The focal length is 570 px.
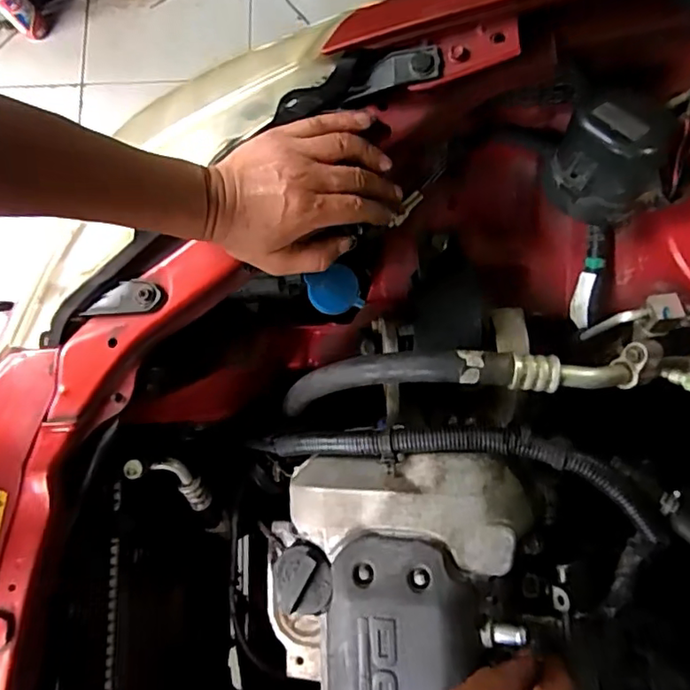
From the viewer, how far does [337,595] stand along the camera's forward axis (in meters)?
0.474

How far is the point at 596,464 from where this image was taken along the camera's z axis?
44.7 centimetres

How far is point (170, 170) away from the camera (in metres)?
0.408

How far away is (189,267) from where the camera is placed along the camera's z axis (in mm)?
477

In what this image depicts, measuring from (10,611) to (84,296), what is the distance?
261 millimetres

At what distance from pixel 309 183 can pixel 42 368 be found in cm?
30.5

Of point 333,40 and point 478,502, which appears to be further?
point 478,502

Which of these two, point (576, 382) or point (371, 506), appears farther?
point (371, 506)

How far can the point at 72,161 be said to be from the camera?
0.330 m

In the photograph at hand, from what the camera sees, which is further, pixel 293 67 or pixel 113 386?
pixel 113 386

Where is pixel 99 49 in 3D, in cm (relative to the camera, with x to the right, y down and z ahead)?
(-59.6, -72.1, 130.7)

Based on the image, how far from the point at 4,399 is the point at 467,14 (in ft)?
1.673

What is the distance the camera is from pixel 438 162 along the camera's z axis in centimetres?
47.2

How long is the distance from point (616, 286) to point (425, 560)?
1.018 feet

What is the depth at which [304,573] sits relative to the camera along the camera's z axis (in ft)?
1.608

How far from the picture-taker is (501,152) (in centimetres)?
54.4

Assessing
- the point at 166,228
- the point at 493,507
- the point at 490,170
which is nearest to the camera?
the point at 166,228

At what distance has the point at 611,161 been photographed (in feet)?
1.371

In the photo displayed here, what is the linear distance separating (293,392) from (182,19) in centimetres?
117.3

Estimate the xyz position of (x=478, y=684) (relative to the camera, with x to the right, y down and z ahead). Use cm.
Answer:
(9.1, 22.8, 41.3)

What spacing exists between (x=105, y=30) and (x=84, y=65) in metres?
0.098

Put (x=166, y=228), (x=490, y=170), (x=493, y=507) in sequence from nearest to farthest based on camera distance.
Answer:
1. (x=166, y=228)
2. (x=493, y=507)
3. (x=490, y=170)

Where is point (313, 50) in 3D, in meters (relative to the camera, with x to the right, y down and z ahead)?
(-0.024, -0.231, 0.423)
